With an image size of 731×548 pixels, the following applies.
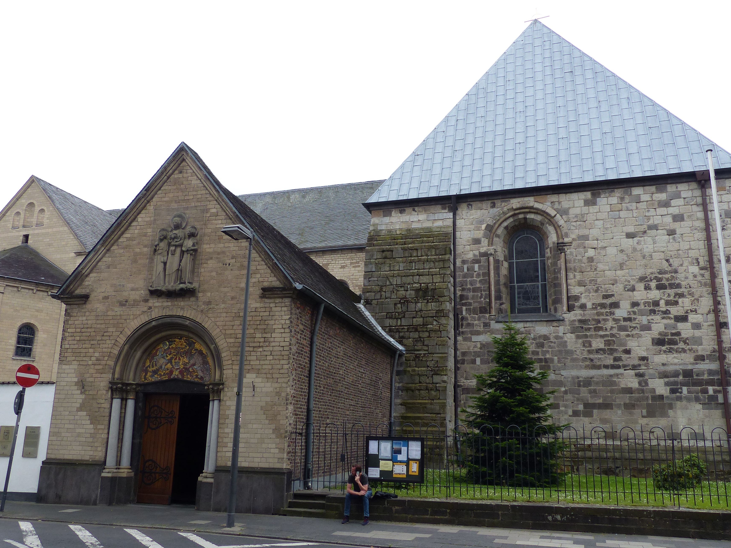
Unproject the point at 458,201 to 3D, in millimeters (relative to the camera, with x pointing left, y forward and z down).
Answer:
(-3278, 21290, -2541)

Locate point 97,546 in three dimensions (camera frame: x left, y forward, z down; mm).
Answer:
(4137, 9340, 4212)

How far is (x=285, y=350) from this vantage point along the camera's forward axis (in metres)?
13.2

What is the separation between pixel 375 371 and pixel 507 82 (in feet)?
44.1

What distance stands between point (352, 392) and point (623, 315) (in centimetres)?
894

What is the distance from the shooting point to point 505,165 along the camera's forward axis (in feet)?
70.4

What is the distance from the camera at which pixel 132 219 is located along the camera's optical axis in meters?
15.4

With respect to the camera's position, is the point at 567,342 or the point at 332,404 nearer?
the point at 332,404

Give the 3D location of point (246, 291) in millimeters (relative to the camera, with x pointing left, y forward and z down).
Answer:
(2449, 12508, 368)

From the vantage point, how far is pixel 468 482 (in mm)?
14505

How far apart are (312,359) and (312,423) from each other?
1465 millimetres

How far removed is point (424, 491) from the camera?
13.1m

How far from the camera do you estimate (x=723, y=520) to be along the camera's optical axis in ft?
34.9

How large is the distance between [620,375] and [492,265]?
528 cm

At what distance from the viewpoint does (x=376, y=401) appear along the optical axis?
59.4 feet

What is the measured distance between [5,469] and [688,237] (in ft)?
66.4

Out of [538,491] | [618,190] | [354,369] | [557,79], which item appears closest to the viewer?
[538,491]

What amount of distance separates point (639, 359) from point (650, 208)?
190 inches

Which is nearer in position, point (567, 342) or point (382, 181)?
point (567, 342)

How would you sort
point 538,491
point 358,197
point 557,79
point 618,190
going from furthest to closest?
point 358,197
point 557,79
point 618,190
point 538,491

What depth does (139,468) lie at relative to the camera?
14369 mm

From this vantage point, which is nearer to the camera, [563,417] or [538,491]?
[538,491]

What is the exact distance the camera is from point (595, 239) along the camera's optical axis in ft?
64.3
